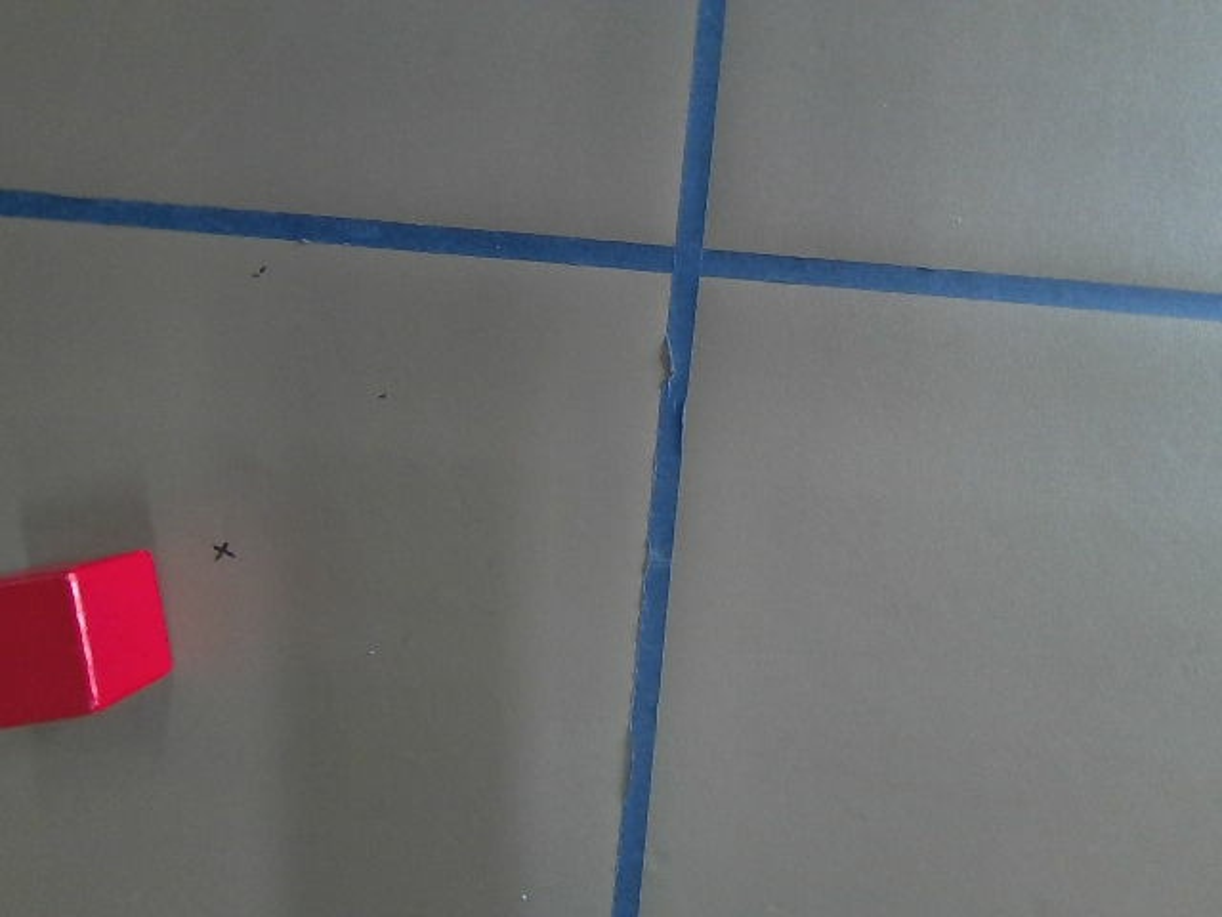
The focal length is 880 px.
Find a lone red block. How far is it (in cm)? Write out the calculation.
Position in the image: (77, 640)
Edges: (63, 568), (90, 713)
Apparent size = sqrt((90 - 63)^2 + (713 - 568)^2) = 147 px
Physical size ≈ 5.0 cm
Distance from the camera = focal length * physical size / apparent size = 880 * 5.0 / 147 = 29.9 cm
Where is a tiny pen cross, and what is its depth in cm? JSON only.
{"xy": [224, 553], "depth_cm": 34.2}
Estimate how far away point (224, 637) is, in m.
0.344
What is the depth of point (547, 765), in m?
0.346
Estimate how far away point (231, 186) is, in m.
0.332
